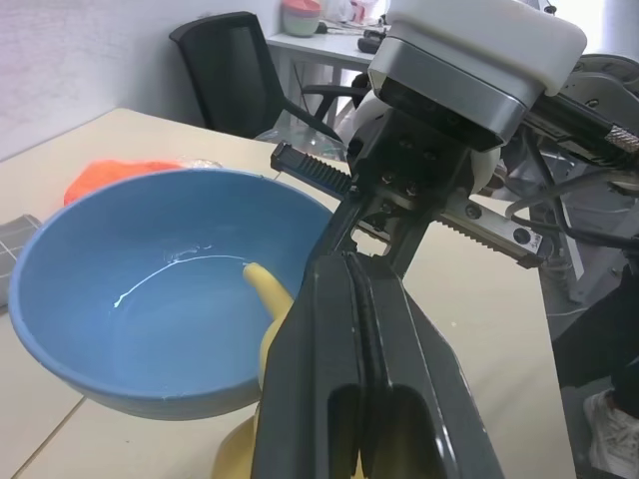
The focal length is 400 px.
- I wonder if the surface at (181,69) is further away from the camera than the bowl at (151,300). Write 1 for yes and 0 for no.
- 1
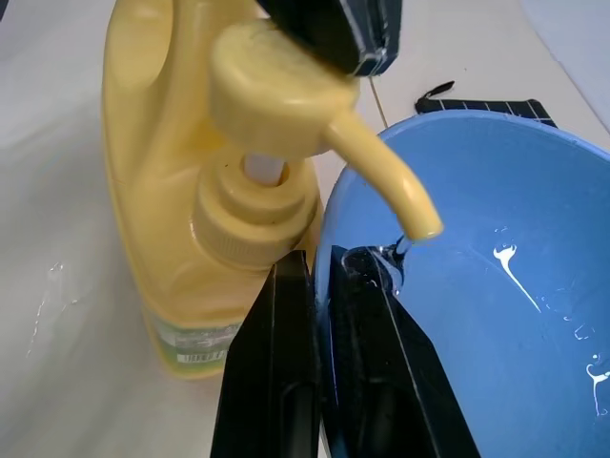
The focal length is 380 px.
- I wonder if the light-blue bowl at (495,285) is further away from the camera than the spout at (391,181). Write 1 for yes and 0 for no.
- 1
